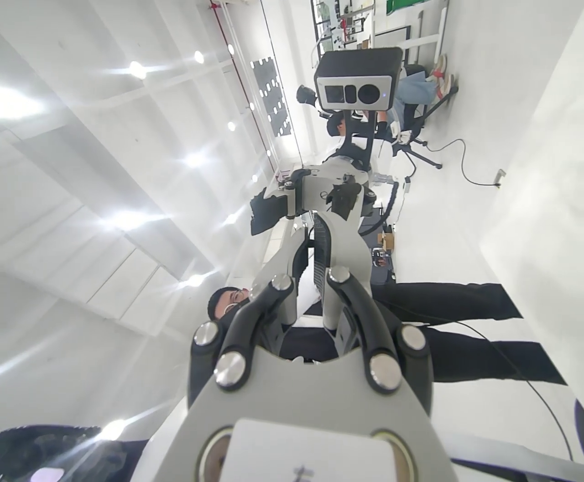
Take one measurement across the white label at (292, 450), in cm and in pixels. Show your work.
True span ≈ 3.6 cm
Edges: (228, 450), (392, 450)
Span in the image = 392 - 228 = 164 px
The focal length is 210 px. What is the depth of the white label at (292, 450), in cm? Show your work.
Depth = focal length * true span / span in the image = 210 * 3.6 / 164 = 4.6 cm
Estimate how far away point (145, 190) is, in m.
3.932
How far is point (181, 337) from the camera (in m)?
4.564
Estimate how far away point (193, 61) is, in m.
4.803
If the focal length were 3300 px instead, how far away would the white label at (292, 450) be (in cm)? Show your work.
Depth = focal length * true span / span in the image = 3300 * 3.6 / 164 = 72.4 cm
